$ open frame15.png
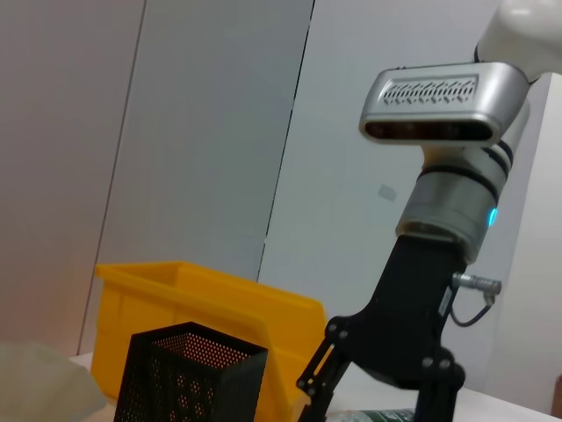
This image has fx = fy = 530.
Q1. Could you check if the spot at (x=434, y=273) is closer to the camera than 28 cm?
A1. no

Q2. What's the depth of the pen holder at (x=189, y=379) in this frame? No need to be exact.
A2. I'd say 33 cm.

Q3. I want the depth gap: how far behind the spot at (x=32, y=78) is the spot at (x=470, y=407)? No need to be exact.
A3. 21 cm, approximately.

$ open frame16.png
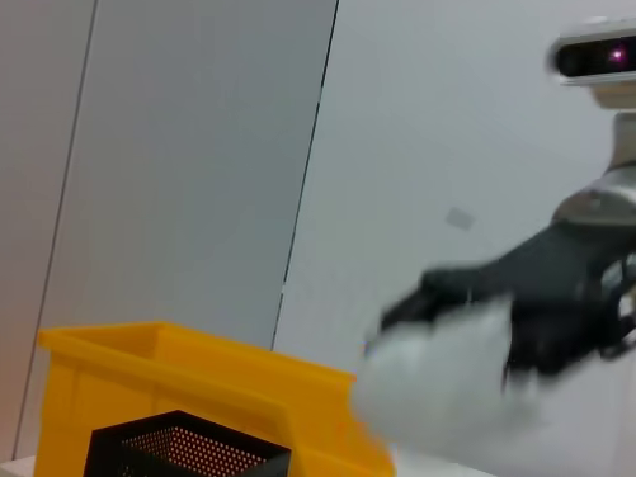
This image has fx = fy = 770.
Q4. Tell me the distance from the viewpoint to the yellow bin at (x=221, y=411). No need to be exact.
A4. The camera is 45 cm from the yellow bin at (x=221, y=411).

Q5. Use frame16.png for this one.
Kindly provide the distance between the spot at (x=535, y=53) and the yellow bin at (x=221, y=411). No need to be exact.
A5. 62 cm

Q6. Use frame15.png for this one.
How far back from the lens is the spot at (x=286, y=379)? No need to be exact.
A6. 56 cm from the camera.

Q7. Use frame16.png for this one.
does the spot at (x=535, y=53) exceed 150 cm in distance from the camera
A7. no

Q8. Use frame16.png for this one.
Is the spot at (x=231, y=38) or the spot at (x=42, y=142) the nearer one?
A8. Pretty sure it's the spot at (x=42, y=142).

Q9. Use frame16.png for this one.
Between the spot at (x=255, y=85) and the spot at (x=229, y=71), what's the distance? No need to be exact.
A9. About 6 cm apart.

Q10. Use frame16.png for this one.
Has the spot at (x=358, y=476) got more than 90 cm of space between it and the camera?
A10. no

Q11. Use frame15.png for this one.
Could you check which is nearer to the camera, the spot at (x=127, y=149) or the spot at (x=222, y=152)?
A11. That would be the spot at (x=127, y=149).

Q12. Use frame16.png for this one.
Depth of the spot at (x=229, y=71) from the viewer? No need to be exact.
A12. Roughly 77 cm from the viewpoint.

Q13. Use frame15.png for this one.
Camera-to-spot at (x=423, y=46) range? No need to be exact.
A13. It's 90 cm away.

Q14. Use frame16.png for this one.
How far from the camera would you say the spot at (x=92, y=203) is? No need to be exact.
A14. About 62 cm from the camera.

